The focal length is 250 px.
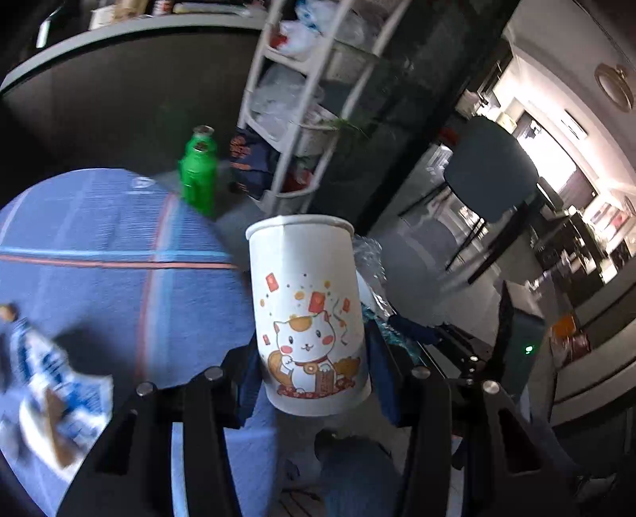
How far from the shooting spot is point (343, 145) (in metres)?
0.815

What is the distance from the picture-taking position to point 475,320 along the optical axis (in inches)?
48.89

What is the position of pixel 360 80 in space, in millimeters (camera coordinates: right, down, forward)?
(133, -588, 611)

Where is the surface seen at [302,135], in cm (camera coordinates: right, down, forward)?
(-5.1, -40.0, 68.2)

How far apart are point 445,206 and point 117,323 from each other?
2.414 metres

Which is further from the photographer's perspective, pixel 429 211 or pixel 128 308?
pixel 429 211

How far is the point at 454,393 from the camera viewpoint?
69 millimetres

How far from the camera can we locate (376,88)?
0.614 m

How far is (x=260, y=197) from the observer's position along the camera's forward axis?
910 millimetres

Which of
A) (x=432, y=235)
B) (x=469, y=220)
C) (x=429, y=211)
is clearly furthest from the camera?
(x=469, y=220)

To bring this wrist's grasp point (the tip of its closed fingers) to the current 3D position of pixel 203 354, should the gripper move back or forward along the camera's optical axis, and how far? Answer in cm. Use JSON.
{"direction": "forward", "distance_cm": 4.7}

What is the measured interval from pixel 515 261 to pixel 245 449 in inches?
116.68

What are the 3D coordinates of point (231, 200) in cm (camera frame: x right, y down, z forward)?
(-40.2, -29.4, 104.7)

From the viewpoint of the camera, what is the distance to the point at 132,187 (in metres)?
0.239

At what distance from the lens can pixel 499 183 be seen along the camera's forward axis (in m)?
0.940

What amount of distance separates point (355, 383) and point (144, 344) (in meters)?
0.176

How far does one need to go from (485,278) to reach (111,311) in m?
2.045

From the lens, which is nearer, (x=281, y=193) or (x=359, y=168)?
(x=359, y=168)

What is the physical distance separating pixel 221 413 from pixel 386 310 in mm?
715

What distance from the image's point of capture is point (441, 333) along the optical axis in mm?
231

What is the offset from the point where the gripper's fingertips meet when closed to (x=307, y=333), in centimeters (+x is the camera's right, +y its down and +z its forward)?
(-0.4, -0.8, -3.8)

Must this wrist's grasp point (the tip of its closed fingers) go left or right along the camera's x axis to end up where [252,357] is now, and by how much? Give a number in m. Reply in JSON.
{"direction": "left", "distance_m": 0.027}

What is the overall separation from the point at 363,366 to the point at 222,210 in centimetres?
104.0

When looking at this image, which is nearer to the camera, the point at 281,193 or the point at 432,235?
the point at 281,193

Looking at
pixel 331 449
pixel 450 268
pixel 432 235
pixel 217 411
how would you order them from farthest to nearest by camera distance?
pixel 432 235 → pixel 450 268 → pixel 331 449 → pixel 217 411

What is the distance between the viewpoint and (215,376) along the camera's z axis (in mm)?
76

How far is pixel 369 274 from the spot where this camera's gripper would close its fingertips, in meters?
0.698
